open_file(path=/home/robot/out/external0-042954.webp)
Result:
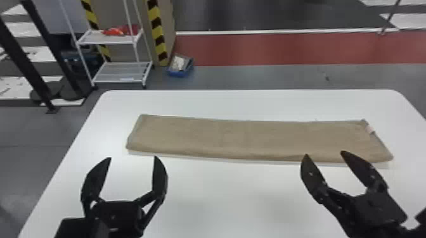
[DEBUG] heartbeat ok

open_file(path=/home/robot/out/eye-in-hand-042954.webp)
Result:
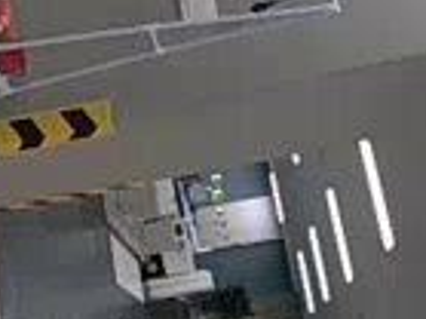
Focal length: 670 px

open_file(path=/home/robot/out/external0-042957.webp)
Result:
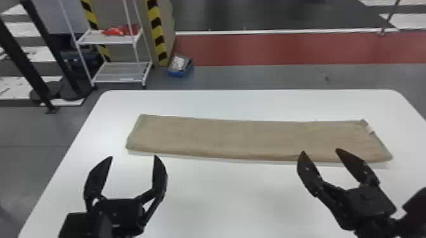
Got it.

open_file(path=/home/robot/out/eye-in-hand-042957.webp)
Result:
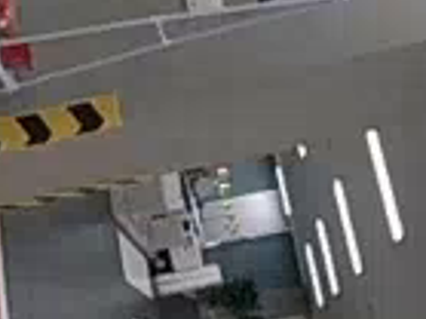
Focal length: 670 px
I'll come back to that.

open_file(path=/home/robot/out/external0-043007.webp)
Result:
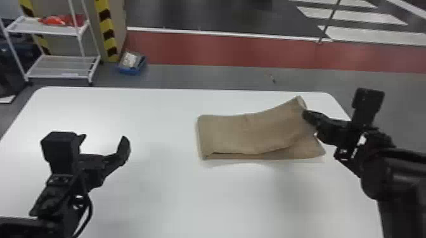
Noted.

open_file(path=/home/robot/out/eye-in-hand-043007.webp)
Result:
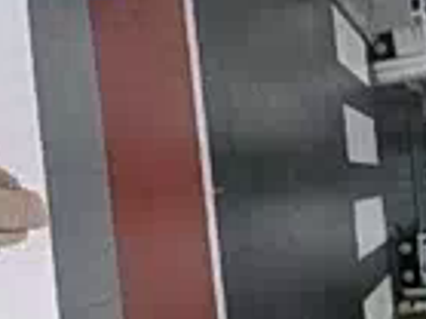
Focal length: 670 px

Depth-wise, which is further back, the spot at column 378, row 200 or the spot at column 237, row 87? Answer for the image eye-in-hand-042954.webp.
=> The spot at column 378, row 200.
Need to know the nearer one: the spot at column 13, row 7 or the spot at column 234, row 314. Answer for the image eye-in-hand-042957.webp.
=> The spot at column 13, row 7.
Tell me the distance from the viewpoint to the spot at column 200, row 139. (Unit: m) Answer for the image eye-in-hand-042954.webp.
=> 2.61 m.
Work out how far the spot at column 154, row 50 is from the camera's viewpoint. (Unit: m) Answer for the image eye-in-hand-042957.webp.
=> 2.20 m.
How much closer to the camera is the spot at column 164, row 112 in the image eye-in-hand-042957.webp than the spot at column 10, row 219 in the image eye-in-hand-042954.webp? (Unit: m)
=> 1.25 m.
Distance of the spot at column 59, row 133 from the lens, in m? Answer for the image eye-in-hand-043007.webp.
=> 2.01 m.
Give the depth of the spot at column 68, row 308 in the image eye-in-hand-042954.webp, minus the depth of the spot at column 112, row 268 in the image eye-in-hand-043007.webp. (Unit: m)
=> 2.31 m.
